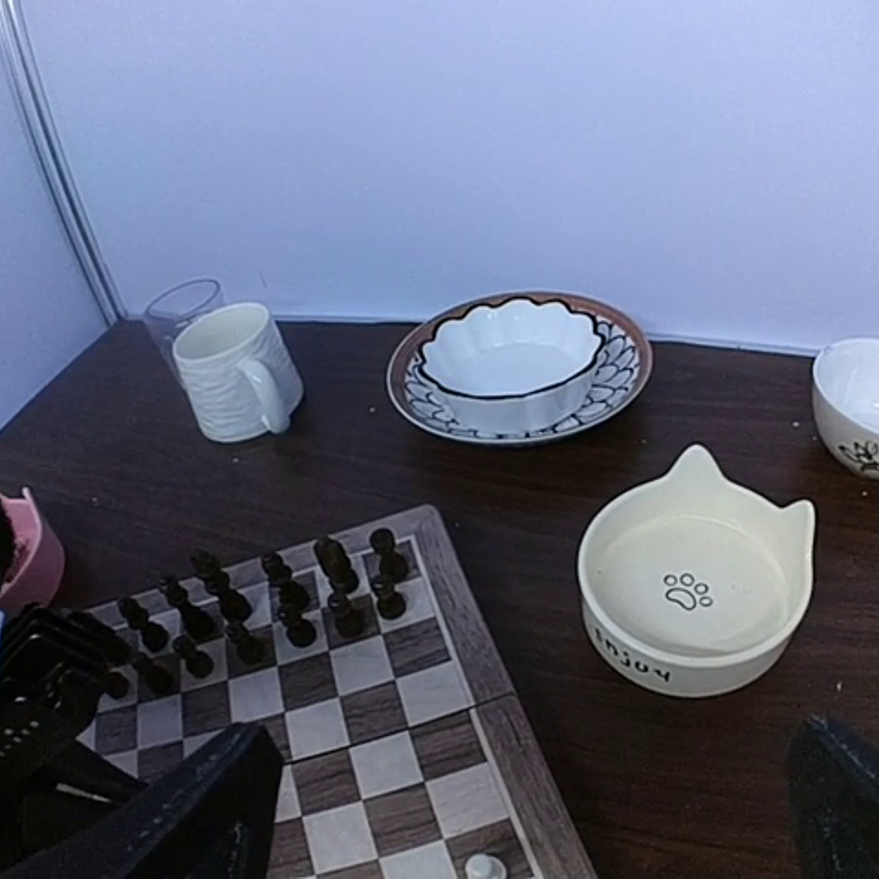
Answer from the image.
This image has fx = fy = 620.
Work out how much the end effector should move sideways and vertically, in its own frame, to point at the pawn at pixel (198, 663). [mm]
181 millimetres left, 147 millimetres down

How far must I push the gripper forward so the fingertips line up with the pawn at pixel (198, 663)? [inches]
About 6.1 inches

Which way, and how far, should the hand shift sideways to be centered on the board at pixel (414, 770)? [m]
0.052 metres left

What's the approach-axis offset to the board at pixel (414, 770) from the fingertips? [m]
About 0.108 metres

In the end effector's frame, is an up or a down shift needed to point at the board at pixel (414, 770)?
Down

